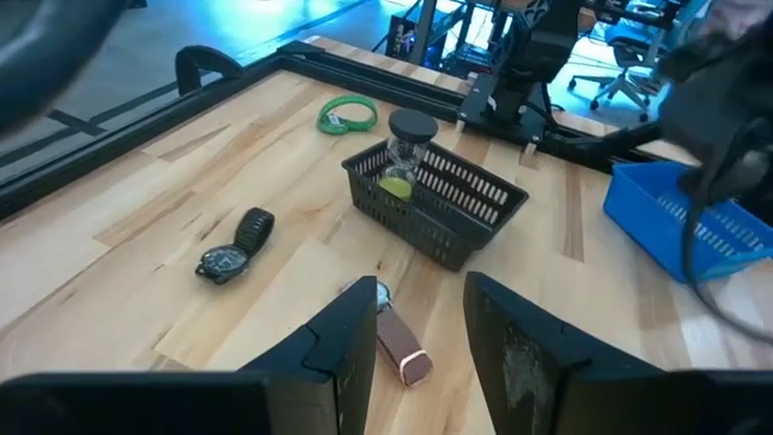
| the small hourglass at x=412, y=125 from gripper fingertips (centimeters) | 26.6 |
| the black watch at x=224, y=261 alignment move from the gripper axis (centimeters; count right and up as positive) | [-14.3, -8.1] |
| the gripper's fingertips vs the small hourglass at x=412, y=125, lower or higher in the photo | lower |
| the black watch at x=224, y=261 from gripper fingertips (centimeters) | 24.7 |
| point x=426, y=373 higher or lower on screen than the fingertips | lower |
